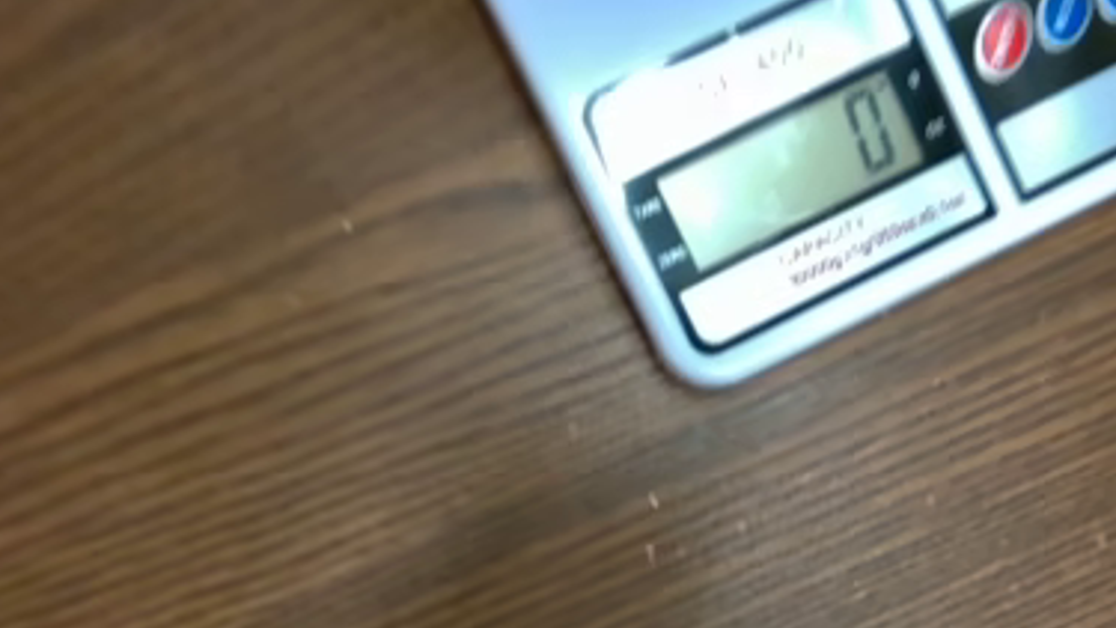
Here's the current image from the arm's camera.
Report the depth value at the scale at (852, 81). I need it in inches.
approximately 7.5 in
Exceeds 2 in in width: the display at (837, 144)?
no
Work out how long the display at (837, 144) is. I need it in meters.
approximately 0.051 m
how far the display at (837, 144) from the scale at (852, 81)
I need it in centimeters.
approximately 1.3 cm
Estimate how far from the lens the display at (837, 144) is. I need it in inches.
approximately 7.5 in
